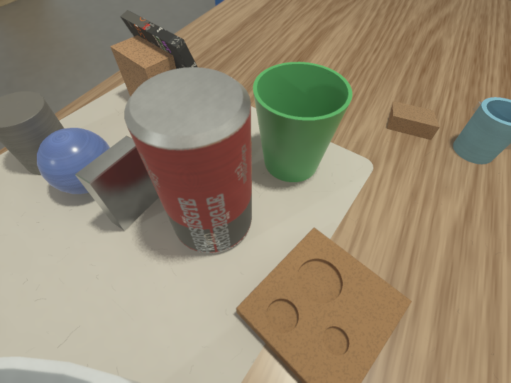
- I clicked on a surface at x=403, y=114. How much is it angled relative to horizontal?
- approximately 18 deg
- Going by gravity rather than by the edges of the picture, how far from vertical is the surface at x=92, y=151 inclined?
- approximately 38 deg
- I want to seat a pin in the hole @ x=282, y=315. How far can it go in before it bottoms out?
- approximately 5 mm
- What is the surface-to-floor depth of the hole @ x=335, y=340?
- approximately 4 mm
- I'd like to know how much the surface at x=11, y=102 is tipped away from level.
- approximately 0 deg
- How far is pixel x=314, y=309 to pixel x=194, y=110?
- approximately 146 mm
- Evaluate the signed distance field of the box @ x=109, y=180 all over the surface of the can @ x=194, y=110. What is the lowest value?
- approximately 22 mm
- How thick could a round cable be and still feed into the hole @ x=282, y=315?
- approximately 21 mm
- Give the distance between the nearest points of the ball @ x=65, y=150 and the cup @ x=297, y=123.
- approximately 131 mm
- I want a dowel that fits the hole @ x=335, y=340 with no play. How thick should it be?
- approximately 17 mm
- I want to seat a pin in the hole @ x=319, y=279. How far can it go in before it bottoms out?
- approximately 5 mm
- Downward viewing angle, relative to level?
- approximately 53 deg
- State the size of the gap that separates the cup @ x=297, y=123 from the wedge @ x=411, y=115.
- approximately 91 mm
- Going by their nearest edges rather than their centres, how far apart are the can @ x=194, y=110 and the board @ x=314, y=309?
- approximately 36 mm
